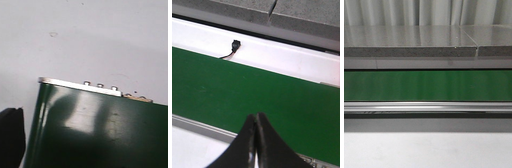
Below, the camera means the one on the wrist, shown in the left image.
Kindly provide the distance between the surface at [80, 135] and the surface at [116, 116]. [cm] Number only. 3.8
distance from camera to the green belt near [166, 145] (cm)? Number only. 25.7
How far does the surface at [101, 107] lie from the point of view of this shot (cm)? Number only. 25.4
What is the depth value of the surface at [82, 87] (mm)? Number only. 253
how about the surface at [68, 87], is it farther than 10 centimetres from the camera Yes
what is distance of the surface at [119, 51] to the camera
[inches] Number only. 13.1
